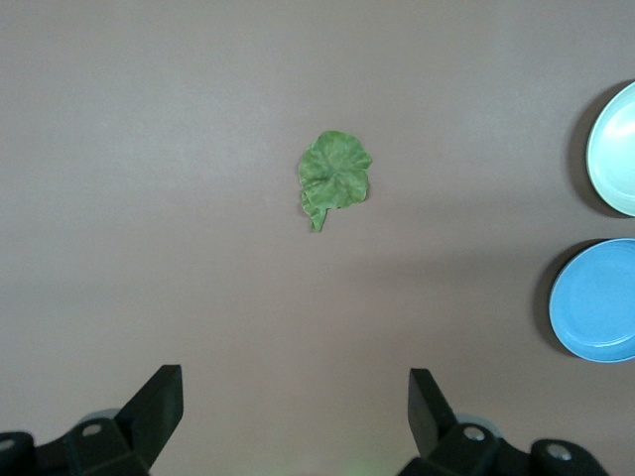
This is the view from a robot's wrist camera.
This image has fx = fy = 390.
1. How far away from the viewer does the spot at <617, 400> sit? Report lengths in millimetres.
Somewhere near 630 mm.
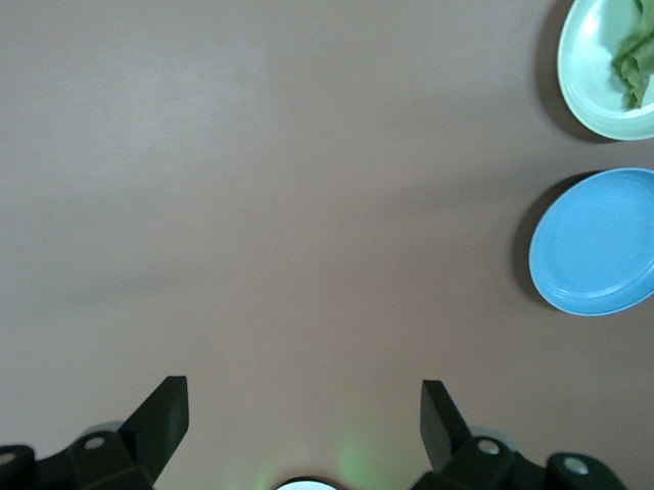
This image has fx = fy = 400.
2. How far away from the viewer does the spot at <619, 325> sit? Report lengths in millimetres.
Somewhere near 559 mm.
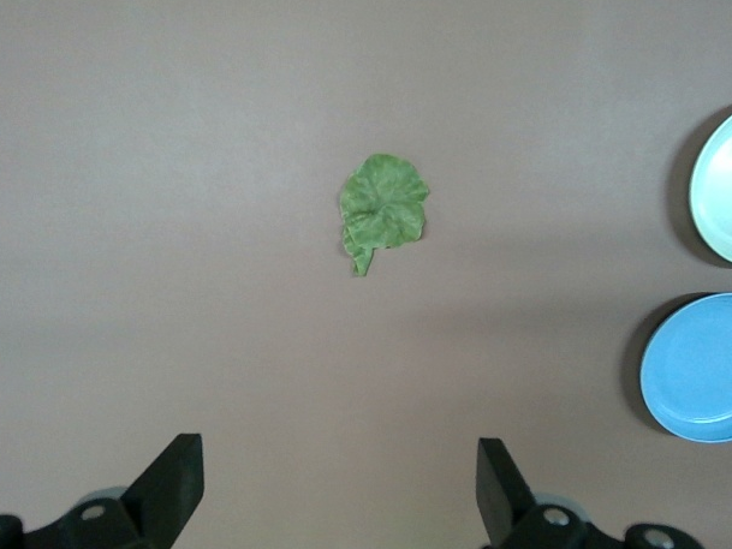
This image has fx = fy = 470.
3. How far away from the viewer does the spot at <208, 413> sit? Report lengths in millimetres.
Somewhere near 619 mm.
